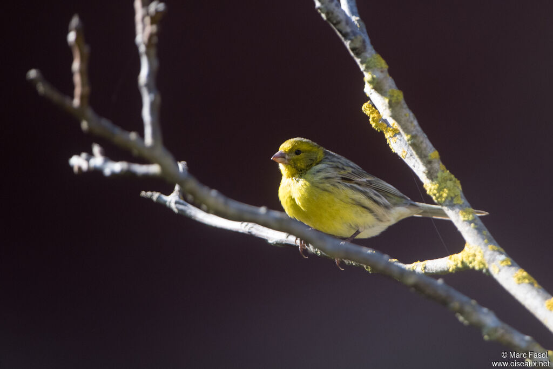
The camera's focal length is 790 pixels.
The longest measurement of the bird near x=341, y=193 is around 12.3 cm.
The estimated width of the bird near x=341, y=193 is 5.9 cm.
